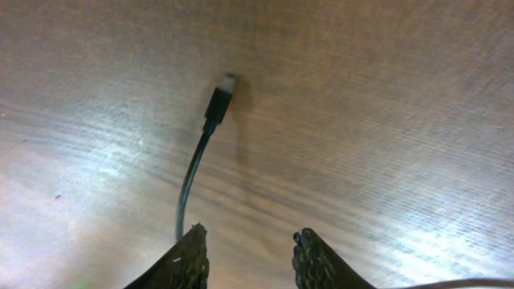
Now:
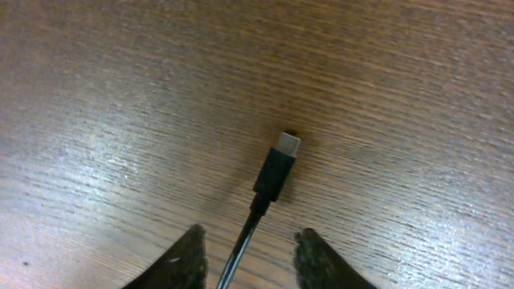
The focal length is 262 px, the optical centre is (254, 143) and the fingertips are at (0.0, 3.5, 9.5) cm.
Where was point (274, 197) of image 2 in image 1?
[218, 122]
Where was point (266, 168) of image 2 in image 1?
[211, 103]
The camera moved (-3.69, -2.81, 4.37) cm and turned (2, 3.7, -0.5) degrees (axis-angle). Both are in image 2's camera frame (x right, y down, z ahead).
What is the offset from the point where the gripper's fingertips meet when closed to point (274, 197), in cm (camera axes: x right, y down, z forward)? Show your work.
Same point in image 1: (218, 122)
Lens distortion: small
Without the rotation = (218, 122) rotated by (-2, -3.7, 0.5) degrees = (201, 131)
Shift in x = 201 - 274 = -73 px
Pixels from centre = 201 - 254 = -53 px
Depth = (focal length * move right - pixels from centre * move ahead) / shift = (262 * (-3.69) - (-53) * 4.37) / (-73) = (-966.78 - (-231.61)) / (-73) = -735.17 / (-73) = 10.1 cm
Right of the camera = (x - centre x) * depth / focal length = (274 - 254) * 10.1 / 262 = 0.8 cm
Down from the camera = (y - centre y) * depth / focal length = (197 - 143) * 10.1 / 262 = 2.1 cm
Offset = (right, down, depth) - fingertips = (0.8, 2.1, 10.1) - (0.0, 3.5, 9.5) = (0.8, -1.4, 0.6) cm
Between the fingers? maybe
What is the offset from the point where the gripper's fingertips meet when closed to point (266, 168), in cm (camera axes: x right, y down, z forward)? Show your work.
Same point in image 1: (211, 103)
Lens distortion: small
Without the rotation = (211, 103) rotated by (-2, -3.7, 0.5) degrees = (194, 111)
Shift in x = 194 - 266 = -72 px
Pixels from centre = 194 - 254 = -60 px
Depth = (focal length * move right - pixels from centre * move ahead) / shift = (262 * (-3.69) - (-60) * 4.37) / (-72) = (-966.78 - (-262.2)) / (-72) = -704.58 / (-72) = 9.8 cm
Right of the camera = (x - centre x) * depth / focal length = (266 - 254) * 9.8 / 262 = 0.4 cm
Down from the camera = (y - centre y) * depth / focal length = (168 - 143) * 9.8 / 262 = 0.9 cm
Offset = (right, down, depth) - fingertips = (0.4, 0.9, 9.8) - (0.0, 3.5, 9.5) = (0.4, -2.6, 0.3) cm
Between the fingers? no
